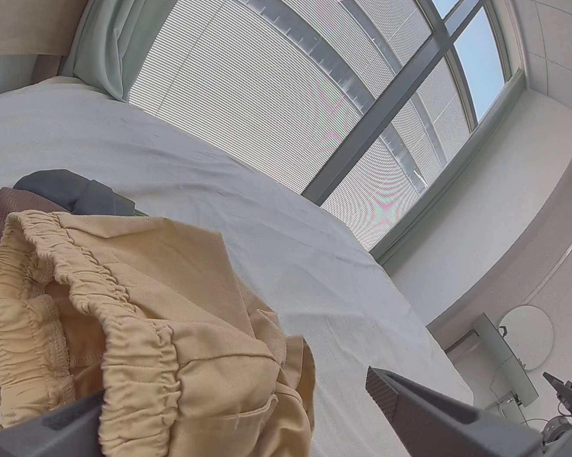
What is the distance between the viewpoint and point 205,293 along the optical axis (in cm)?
17.2

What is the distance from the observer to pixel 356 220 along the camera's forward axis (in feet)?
6.266

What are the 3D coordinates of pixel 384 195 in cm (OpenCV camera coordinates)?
(83.0, -29.0, 186.3)

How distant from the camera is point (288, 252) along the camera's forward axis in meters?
0.566

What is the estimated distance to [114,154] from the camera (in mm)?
374

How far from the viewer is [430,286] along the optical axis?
1846 millimetres

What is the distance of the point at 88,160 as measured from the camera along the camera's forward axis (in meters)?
0.302

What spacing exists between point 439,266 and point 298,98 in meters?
1.793

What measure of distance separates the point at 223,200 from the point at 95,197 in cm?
36.4

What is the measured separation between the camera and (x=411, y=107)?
4.777 ft

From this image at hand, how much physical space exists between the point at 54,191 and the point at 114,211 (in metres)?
0.069

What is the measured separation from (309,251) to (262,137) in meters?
0.867

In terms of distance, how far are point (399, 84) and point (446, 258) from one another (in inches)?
57.69

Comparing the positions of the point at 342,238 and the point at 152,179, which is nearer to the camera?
the point at 152,179

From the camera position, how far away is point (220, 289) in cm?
18.5

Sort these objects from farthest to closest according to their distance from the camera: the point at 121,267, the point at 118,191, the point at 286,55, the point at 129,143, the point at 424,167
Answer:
the point at 424,167
the point at 286,55
the point at 129,143
the point at 118,191
the point at 121,267

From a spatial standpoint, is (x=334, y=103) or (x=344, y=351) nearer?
(x=344, y=351)

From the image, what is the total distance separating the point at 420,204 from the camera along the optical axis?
6.411 feet

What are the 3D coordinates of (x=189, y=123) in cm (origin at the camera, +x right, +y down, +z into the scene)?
(-47.0, -54.7, 103.6)

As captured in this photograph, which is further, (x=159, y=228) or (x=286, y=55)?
(x=286, y=55)

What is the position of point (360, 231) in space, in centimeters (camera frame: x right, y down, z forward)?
(67.0, 2.2, 202.4)

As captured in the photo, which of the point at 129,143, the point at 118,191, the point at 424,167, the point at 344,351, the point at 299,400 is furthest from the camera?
the point at 424,167

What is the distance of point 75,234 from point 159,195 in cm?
29.0
